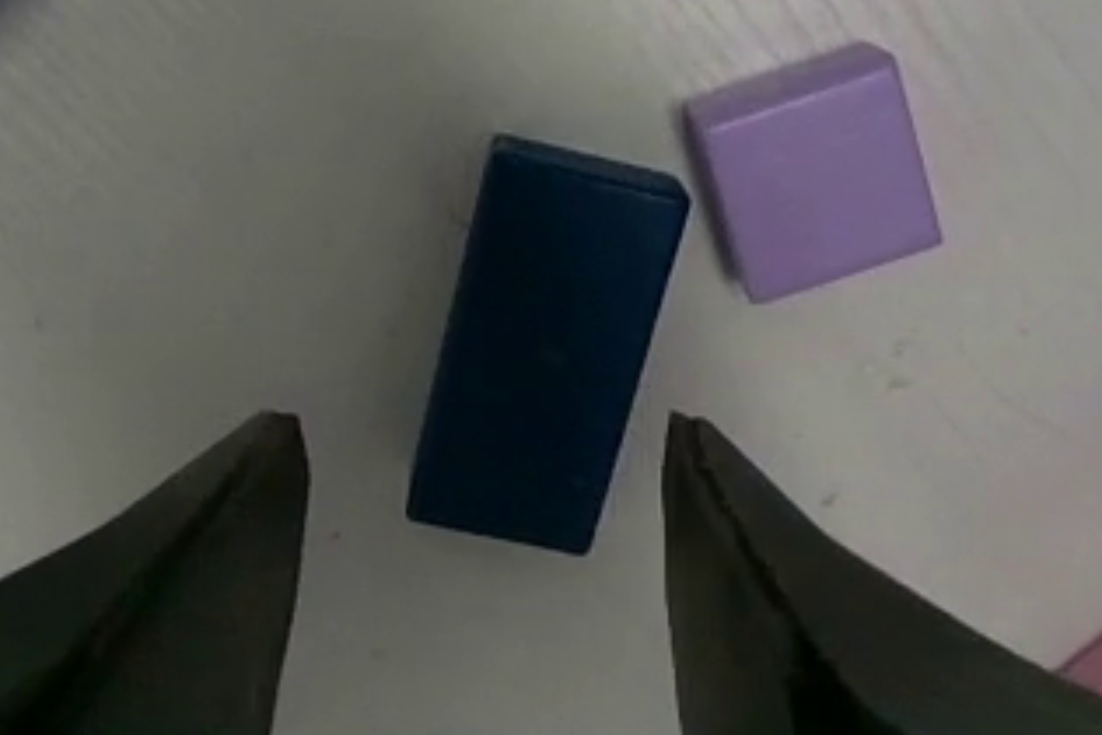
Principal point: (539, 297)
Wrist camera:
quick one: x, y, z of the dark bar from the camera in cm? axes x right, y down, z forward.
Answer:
(0.1, 0.6, 20.3)
